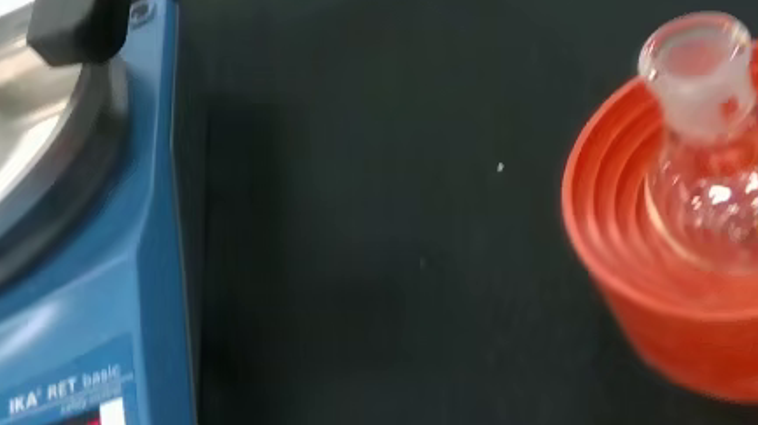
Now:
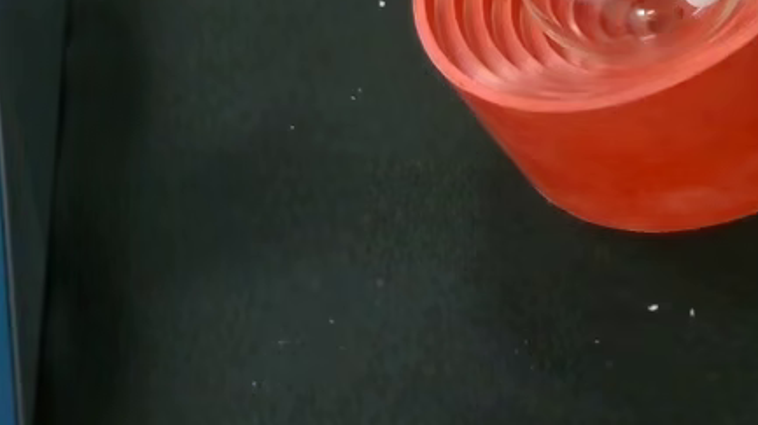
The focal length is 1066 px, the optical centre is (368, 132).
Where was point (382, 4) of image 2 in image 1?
[501, 167]
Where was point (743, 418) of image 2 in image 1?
out of view
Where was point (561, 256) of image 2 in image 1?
[658, 410]
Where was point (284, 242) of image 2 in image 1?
[418, 363]
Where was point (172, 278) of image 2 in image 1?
[317, 381]
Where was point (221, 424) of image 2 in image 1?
out of view
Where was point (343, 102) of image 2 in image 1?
[468, 248]
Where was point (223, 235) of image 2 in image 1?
[362, 349]
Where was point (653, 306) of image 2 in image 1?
out of view
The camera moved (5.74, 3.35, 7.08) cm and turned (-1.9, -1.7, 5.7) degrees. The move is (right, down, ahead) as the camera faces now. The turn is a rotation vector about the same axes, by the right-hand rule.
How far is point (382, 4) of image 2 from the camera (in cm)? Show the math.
Same point in image 1: (501, 167)
Lens distortion: small
With the camera's turn undone = (501, 167) rotated by (1.9, 1.7, -5.7) degrees = (534, 117)
Parallax in x = 534 - 382 = 152 px
Pixels from centre = 534 - 368 = 166 px
Depth = (focal length * move right - pixels from centre * move ahead) / parallax = (1066 * 5.74 - 166 * 7.08) / 152 = (6118.84 - 1175.28) / 152 = 4943.56 / 152 = 32.5 cm
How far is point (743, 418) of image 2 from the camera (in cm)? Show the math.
Same point in image 1: out of view, so can't triangulate
Depth ≈ 20.3 cm
